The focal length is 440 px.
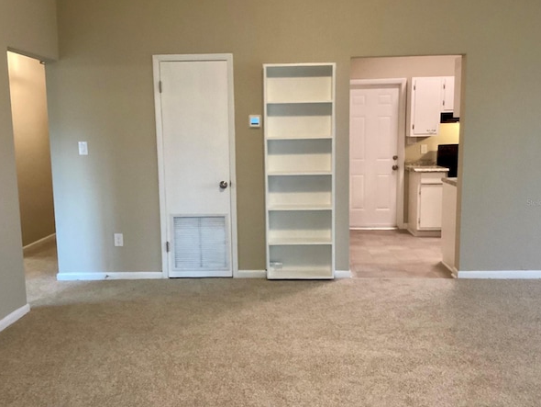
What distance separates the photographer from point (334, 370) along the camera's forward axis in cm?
251

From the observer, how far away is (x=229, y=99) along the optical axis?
4.01 metres

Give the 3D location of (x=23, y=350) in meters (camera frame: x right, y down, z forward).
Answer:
(-1.56, 0.93, 2.81)

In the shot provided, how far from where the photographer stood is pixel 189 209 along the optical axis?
13.7 feet

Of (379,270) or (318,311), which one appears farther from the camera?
(379,270)

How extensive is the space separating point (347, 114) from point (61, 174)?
8.88 ft

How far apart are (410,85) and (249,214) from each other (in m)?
3.41

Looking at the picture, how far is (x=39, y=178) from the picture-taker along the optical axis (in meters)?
5.96

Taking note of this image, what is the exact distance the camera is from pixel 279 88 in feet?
13.3

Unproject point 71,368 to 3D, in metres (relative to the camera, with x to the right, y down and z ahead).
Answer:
(-1.15, 0.96, 2.57)

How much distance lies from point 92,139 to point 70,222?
83 centimetres

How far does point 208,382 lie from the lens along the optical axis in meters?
2.41

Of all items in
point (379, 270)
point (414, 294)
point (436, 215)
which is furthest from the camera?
point (436, 215)

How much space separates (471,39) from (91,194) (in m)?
3.71

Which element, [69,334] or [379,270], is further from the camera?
[379,270]

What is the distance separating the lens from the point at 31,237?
5.69 meters

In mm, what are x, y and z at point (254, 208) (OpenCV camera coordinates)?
(-151, 43, 4163)

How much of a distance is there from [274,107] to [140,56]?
1288 mm

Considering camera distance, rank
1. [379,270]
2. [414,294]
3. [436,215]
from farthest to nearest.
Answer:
[436,215]
[379,270]
[414,294]

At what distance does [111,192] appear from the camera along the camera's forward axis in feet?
13.7

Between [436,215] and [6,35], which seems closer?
[6,35]

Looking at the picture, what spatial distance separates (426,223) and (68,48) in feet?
15.4

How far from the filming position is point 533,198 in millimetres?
4027
